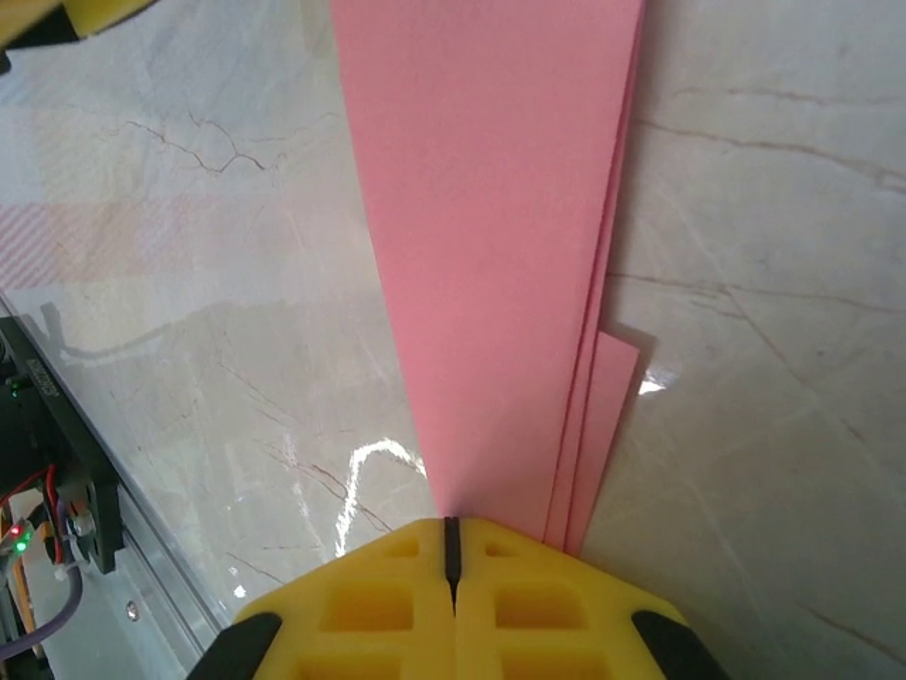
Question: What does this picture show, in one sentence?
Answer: A yellow and black gripper is positioned at the end of some layered pink paper lying on a pale, marble-patterned surface.

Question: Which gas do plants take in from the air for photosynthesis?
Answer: Carbon dioxide

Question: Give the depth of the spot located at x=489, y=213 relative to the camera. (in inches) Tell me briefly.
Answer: 2.9 inches from the camera.

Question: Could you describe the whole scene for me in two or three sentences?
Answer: Layered pink paper runs from the top of the view down to a yellow gripper, on a shiny grey surface with brownish, marble-like veins. At the lower left there is a metal frame with dark equipment, wires and small glowing lights. Light reflects off the surface in a few bright spots, and a faint checked pattern shows at the upper left.

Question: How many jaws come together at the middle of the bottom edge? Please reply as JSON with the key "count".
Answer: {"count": 2}

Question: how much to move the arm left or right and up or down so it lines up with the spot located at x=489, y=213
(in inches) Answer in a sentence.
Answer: Adjust 0.2 inches right and 2.2 inches up.

